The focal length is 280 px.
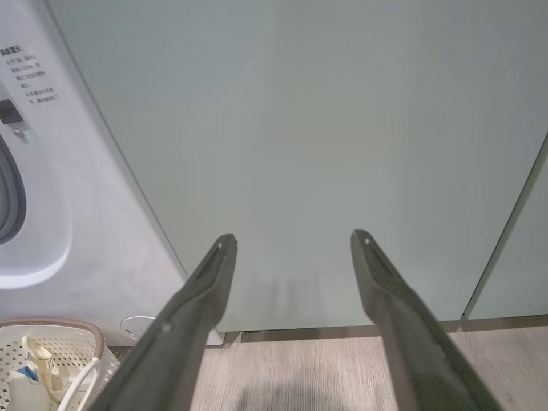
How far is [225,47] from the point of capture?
0.690 ft

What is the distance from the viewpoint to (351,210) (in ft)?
1.010

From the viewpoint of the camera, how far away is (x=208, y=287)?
7.8 cm

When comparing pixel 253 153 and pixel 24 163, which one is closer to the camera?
pixel 253 153

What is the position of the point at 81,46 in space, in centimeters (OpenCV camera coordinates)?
(-14.8, -12.3, 21.4)

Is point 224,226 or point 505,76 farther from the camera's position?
point 224,226

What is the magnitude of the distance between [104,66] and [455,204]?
366mm

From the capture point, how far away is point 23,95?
0.783 feet

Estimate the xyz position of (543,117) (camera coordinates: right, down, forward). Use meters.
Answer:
(0.254, -0.084, 0.233)

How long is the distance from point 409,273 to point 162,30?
395 millimetres

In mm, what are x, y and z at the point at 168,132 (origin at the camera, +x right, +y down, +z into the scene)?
(-96, -66, 256)

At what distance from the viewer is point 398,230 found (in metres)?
0.326

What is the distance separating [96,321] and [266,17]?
1.734ft

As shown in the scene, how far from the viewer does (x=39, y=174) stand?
315mm

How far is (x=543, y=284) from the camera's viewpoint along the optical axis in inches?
15.31

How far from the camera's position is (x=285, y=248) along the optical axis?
349 millimetres

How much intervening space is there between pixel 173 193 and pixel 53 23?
0.546 ft

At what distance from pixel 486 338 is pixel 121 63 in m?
0.709

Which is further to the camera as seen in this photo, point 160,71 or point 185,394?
point 160,71

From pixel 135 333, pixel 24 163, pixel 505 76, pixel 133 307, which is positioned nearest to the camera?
pixel 505 76

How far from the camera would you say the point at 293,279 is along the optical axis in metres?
0.389

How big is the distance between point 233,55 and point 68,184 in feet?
0.732

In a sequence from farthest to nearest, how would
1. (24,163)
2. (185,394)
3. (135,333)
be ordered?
(135,333) > (24,163) > (185,394)
